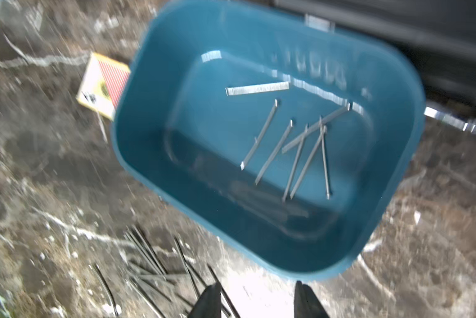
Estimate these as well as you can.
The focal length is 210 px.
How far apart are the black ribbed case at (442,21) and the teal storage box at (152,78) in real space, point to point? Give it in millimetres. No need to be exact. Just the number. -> 248
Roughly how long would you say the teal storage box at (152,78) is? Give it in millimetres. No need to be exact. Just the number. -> 246
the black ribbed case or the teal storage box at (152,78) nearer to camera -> black ribbed case
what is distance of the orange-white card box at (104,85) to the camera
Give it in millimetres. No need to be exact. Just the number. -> 276
